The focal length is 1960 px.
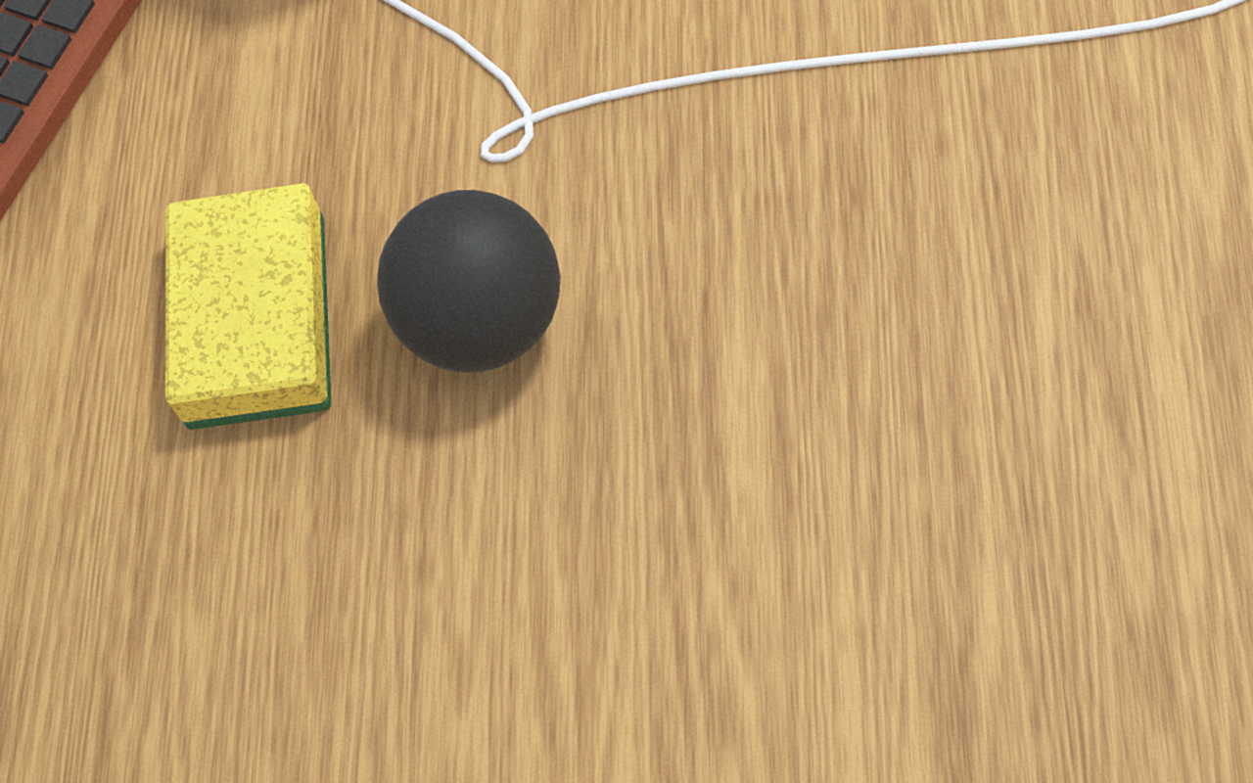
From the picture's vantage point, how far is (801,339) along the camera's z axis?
2.391 ft

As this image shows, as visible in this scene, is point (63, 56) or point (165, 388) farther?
point (63, 56)

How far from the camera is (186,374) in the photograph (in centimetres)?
72.1

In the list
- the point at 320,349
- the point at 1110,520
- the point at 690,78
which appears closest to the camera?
the point at 1110,520

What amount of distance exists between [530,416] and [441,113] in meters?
0.14

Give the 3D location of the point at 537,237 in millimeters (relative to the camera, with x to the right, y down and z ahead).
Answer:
(-32, -55, 701)

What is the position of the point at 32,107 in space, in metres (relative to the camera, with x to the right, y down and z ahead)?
(-0.241, -0.115, 0.796)

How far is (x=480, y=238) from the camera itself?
0.69m

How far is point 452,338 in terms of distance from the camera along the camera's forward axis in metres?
0.69

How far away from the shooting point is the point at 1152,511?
685 mm

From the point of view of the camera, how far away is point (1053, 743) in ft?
2.15

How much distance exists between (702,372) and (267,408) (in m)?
0.16

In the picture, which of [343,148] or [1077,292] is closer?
[1077,292]

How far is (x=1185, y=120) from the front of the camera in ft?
2.46

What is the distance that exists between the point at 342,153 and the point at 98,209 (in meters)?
0.10

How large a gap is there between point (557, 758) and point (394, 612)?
81mm

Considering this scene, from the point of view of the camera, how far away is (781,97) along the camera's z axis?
0.78 meters
